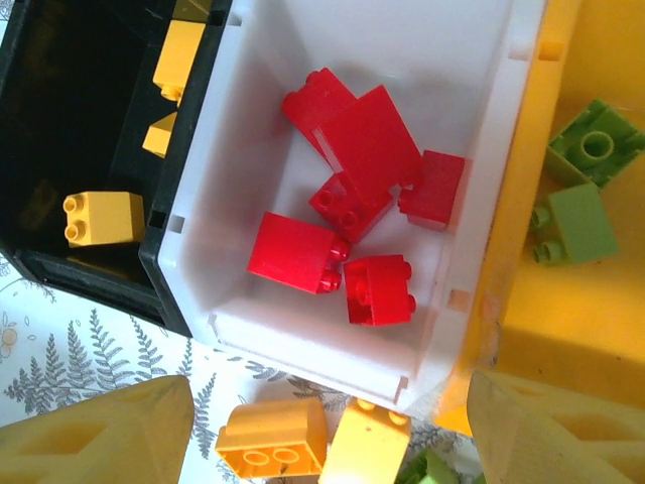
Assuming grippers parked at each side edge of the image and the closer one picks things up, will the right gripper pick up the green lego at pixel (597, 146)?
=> Yes.
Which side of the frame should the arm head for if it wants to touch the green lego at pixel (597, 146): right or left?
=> Right.
